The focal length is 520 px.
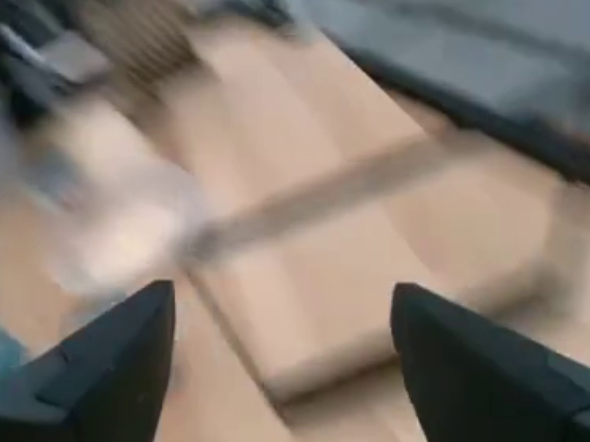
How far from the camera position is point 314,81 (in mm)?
502

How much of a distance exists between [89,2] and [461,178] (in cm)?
47.3

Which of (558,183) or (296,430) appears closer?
(296,430)

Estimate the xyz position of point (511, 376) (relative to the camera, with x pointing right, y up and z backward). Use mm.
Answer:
(28, -20, -70)

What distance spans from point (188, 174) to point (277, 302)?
164 millimetres

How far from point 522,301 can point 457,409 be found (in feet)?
0.951

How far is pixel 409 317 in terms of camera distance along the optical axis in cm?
9.7

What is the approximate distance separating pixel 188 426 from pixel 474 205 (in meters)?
0.247

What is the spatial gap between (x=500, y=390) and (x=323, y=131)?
391 millimetres

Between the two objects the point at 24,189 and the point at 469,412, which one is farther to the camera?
the point at 24,189

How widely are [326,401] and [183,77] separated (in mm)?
382

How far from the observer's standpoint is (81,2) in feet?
1.911

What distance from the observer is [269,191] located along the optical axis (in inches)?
16.37

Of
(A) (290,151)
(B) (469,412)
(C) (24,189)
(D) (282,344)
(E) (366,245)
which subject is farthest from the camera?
(C) (24,189)

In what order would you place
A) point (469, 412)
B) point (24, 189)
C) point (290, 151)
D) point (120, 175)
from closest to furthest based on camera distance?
point (469, 412)
point (290, 151)
point (120, 175)
point (24, 189)

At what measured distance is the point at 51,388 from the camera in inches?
2.26

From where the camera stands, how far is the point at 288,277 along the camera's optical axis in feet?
1.169

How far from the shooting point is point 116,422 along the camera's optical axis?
6.6 centimetres

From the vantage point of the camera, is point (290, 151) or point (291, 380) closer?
point (291, 380)

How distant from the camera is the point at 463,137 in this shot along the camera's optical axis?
0.464 meters

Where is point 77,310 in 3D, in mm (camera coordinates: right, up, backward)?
(-189, -78, -431)

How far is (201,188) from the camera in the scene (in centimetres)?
43.6

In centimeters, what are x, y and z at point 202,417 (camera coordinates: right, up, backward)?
(-6.4, -13.5, -35.0)
